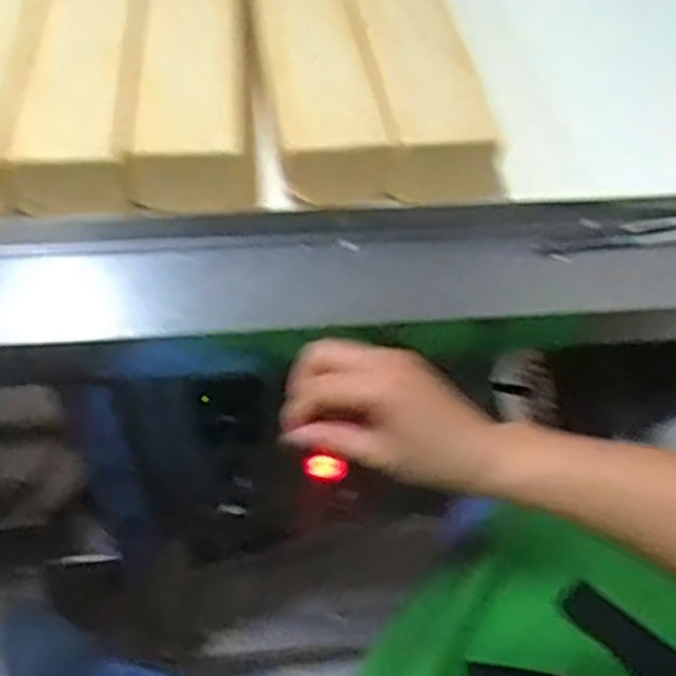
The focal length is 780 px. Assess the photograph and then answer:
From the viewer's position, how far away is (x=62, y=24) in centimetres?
58.6

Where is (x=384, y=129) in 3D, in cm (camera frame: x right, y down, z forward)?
(3.2, -14.3, 52.8)

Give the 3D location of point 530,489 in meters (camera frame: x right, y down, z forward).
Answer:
(0.106, 0.083, 0.435)

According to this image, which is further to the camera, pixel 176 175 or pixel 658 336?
pixel 658 336

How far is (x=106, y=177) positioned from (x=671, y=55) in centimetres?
77.9

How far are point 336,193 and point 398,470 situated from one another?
21.2 cm

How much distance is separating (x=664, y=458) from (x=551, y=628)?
215 millimetres

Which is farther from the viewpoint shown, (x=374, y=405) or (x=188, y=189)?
(x=188, y=189)

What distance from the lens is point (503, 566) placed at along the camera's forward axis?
0.633 m

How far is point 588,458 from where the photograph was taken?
0.428 metres

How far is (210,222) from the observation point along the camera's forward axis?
51.7cm

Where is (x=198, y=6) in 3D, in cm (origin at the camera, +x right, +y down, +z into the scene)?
(-11.3, -26.8, 61.6)

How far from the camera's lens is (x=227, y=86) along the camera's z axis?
56.1 cm

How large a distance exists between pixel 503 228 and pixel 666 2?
1.725 ft

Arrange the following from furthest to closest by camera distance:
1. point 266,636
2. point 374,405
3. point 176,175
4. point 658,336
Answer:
point 266,636, point 658,336, point 176,175, point 374,405

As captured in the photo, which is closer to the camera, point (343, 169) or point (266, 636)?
point (343, 169)

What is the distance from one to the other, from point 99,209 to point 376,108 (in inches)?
8.05

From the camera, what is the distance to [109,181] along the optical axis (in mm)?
511

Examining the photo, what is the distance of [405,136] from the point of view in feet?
1.746

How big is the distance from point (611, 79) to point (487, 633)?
76.3cm

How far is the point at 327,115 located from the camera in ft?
1.780

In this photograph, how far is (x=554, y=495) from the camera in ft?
1.420

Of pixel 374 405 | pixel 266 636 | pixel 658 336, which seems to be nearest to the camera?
pixel 374 405
